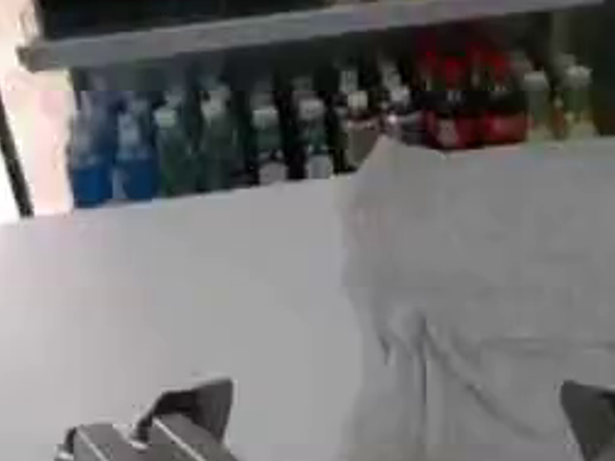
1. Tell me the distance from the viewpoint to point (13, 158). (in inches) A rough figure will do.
Seen from the camera, point (13, 158) lies at a depth of 46 in.
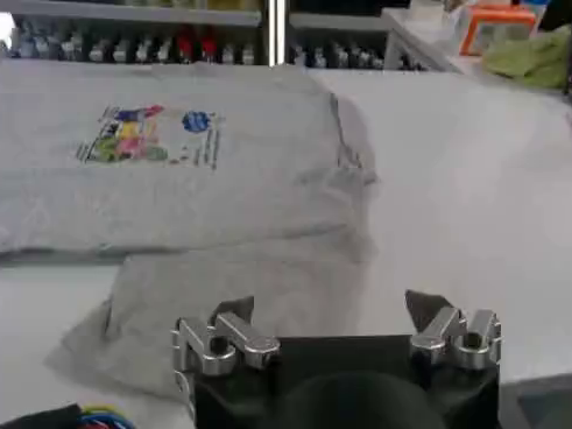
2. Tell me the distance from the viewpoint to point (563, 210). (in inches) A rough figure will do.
Seen from the camera, point (563, 210) lies at a depth of 15 in.
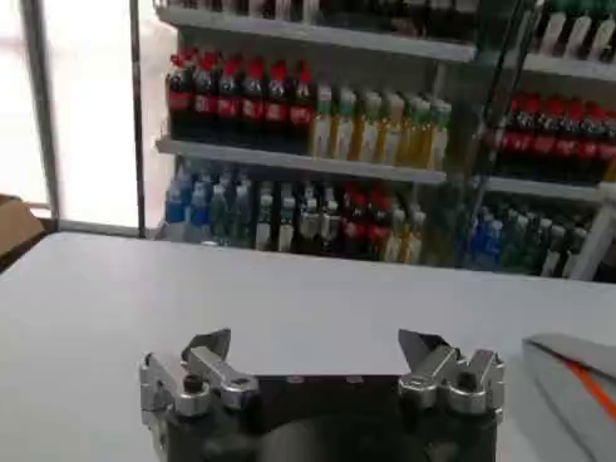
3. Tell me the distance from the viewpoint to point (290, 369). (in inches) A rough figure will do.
Seen from the camera, point (290, 369) lies at a depth of 14 in.
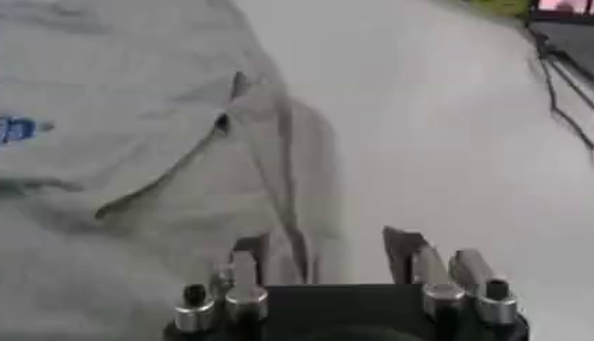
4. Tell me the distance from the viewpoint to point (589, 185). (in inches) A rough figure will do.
Seen from the camera, point (589, 185) lies at a depth of 16 in.
